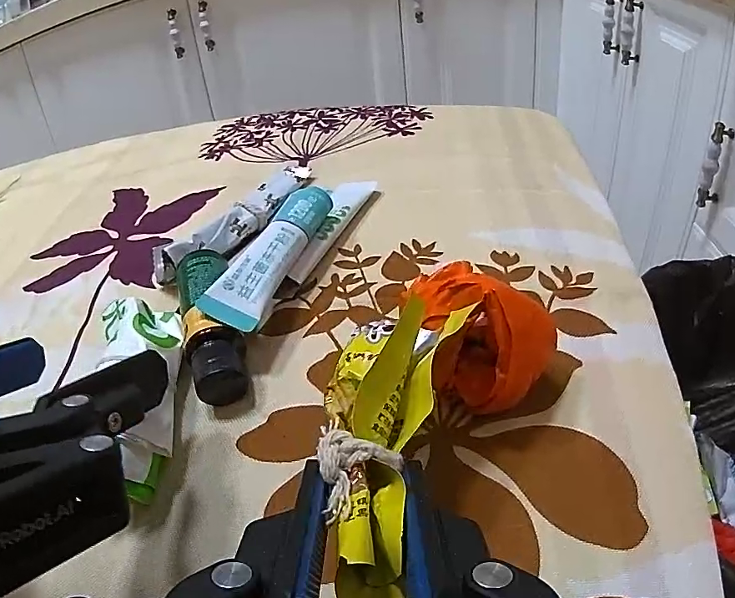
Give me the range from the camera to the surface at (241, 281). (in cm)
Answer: The surface at (241, 281) sits about 19.1 cm away.
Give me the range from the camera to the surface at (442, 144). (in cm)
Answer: The surface at (442, 144) sits about 32.0 cm away.
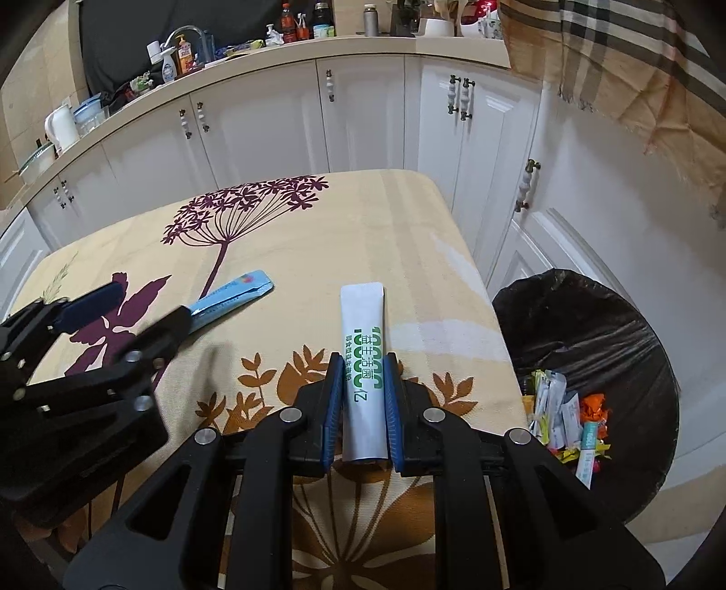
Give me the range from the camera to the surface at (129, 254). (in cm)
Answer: The surface at (129, 254) sits about 21.0 cm away.
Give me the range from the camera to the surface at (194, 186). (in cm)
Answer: The surface at (194, 186) sits about 87.3 cm away.
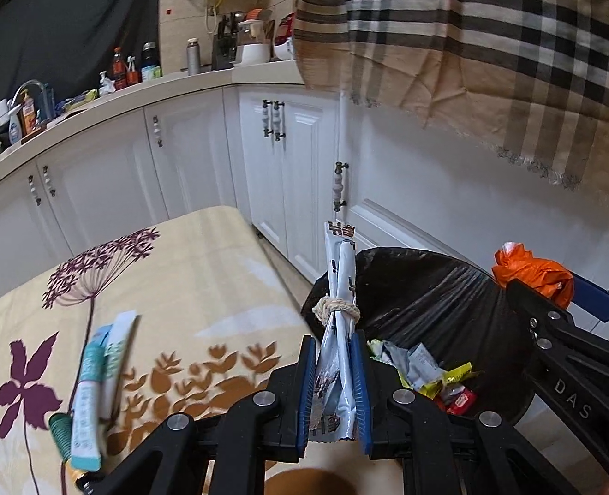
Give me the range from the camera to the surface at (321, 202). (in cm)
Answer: The surface at (321, 202) sits about 72.5 cm away.
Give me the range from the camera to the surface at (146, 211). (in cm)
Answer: The surface at (146, 211) sits about 96.4 cm away.
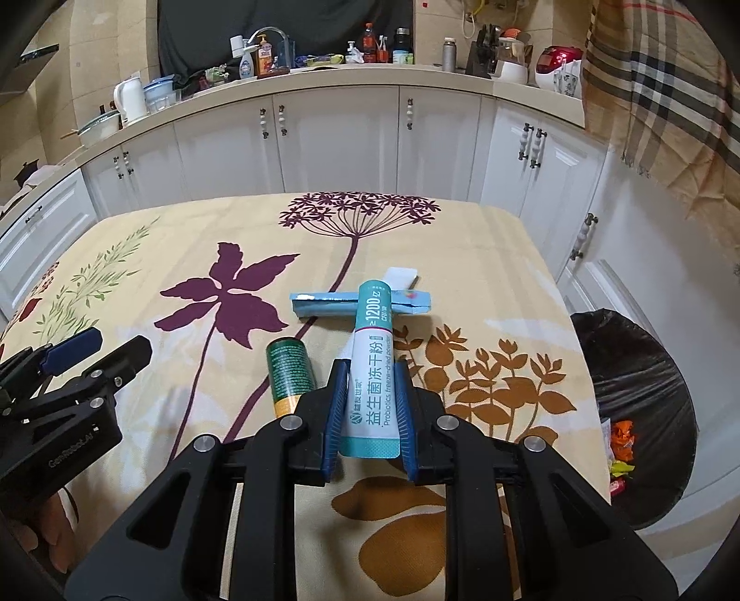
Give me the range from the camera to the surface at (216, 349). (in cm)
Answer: The surface at (216, 349) sits about 16.8 cm away.
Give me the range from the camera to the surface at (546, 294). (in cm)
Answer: The surface at (546, 294) sits about 19.7 cm away.
